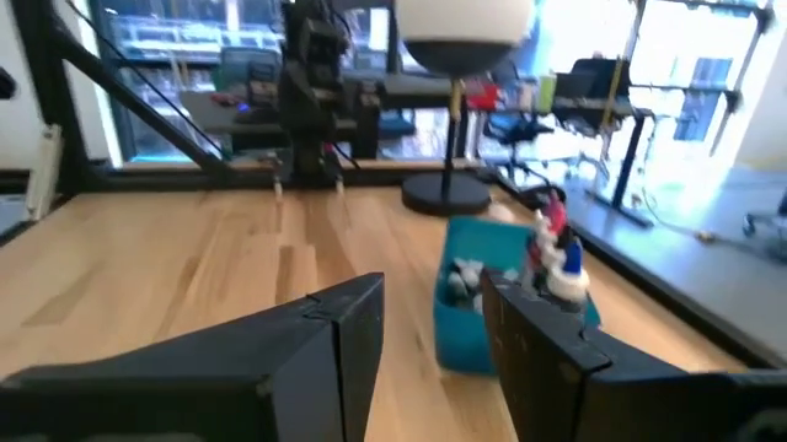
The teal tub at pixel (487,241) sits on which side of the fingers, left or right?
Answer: Right.
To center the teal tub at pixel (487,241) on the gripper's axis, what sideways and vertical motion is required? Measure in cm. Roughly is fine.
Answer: Right: 9cm, then down: 13cm.
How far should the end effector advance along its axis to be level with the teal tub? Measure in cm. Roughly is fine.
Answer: 33cm.
